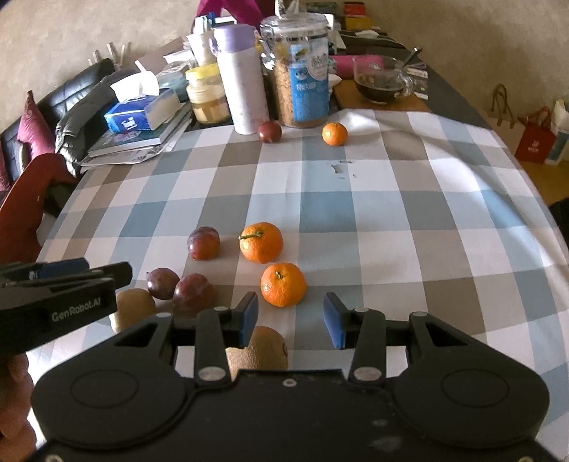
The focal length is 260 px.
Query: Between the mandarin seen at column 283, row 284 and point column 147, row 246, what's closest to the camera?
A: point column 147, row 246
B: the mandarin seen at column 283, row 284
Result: B: the mandarin seen at column 283, row 284
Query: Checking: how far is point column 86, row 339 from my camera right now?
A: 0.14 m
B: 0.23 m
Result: B: 0.23 m
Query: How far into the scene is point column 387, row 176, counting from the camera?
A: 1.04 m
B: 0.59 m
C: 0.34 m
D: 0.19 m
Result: C: 0.34 m
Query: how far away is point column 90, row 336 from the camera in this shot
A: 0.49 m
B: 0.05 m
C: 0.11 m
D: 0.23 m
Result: D: 0.23 m
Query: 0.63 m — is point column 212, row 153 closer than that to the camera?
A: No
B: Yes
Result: B: Yes
